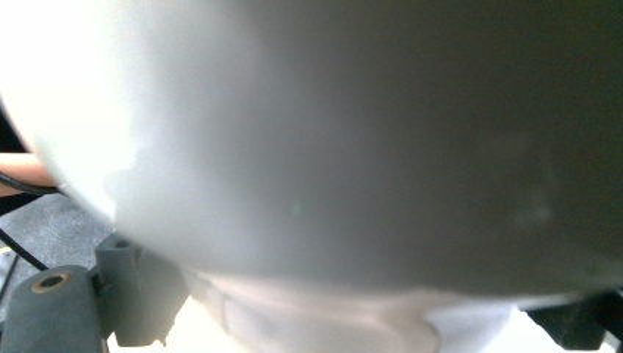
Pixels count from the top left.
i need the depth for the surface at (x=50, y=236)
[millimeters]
1417mm
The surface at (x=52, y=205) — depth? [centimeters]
160.0cm
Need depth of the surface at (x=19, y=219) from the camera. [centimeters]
151.8cm
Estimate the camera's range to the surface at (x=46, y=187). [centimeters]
44.5cm
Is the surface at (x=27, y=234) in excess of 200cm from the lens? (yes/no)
no
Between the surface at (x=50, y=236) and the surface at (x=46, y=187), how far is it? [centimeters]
127.9cm
